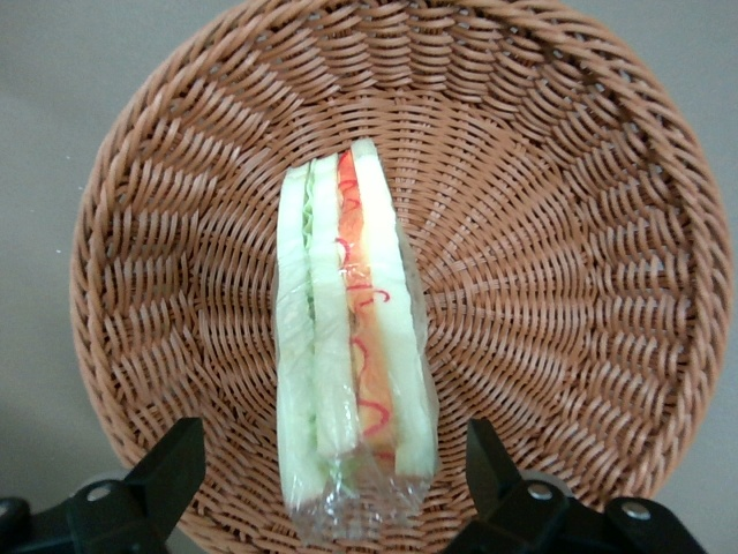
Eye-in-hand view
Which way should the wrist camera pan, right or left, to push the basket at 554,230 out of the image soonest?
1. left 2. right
1
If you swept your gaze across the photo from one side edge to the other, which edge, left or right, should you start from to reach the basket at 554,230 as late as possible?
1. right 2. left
2
